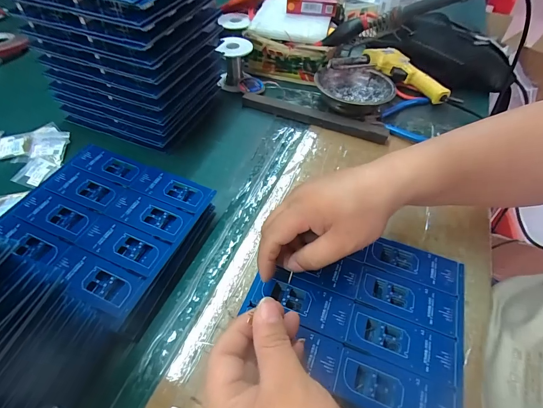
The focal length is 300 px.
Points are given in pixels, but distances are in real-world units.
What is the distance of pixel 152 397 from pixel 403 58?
606 mm

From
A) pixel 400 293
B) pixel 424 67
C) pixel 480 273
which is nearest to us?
pixel 400 293

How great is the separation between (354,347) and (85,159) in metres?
0.372

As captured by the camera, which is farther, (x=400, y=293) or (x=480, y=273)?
(x=480, y=273)

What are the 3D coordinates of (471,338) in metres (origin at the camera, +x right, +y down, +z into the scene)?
(0.191, 0.128, 0.290)

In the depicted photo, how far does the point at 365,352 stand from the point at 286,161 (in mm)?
259

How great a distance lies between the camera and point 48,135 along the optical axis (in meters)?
0.435

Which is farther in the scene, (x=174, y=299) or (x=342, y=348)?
(x=174, y=299)

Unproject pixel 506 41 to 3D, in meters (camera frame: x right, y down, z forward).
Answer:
(1.167, -0.806, 1.511)

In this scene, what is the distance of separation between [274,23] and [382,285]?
18.16 inches

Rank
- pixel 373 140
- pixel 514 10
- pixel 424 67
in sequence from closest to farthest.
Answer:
pixel 373 140 < pixel 424 67 < pixel 514 10

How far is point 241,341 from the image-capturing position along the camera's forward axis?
0.667 ft

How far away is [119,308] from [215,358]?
0.125 meters

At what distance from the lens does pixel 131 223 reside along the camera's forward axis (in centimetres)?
32.3

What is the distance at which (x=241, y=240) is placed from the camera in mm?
349

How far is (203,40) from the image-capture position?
421 millimetres

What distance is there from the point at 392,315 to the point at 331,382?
0.083 meters

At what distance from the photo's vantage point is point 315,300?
0.287m

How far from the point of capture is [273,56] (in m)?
0.525

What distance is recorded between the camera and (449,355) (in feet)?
0.855

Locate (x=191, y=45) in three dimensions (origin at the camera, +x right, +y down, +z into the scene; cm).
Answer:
(-10.6, -21.0, 40.4)

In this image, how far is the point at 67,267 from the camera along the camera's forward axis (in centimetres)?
29.0

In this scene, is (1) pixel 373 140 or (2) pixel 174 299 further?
(1) pixel 373 140
